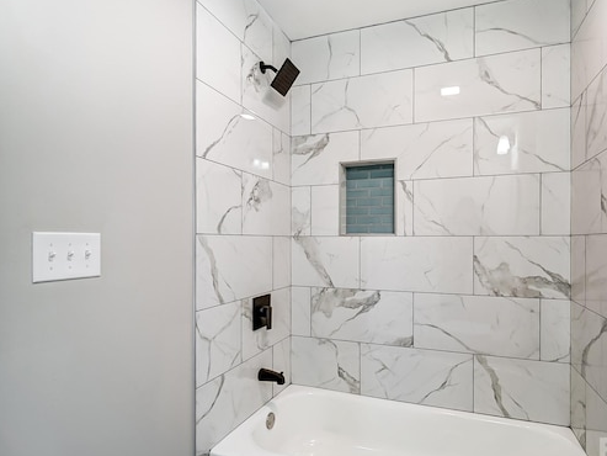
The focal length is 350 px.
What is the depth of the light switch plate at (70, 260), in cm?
95.2
